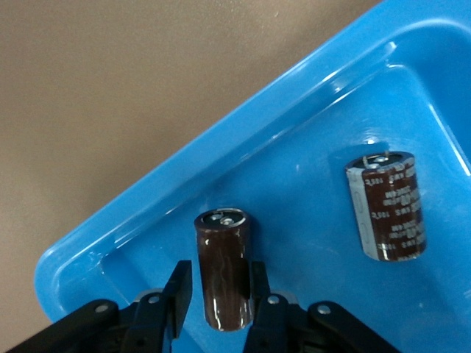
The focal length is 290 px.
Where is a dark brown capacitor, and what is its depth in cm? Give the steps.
Pixel: (223, 228)
Edges: (221, 208), (227, 330)
Size in pixels = sqrt((227 - 221)**2 + (330 - 208)**2) = 122 px
Real size ~ 6.3 cm
Depth = focal length * real size / size in pixels = 290 * 6.3 / 122 = 15.0 cm
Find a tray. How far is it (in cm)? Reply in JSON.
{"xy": [386, 86], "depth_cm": 13.7}
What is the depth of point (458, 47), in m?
0.11
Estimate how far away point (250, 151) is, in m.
0.15
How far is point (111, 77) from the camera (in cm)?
15.6
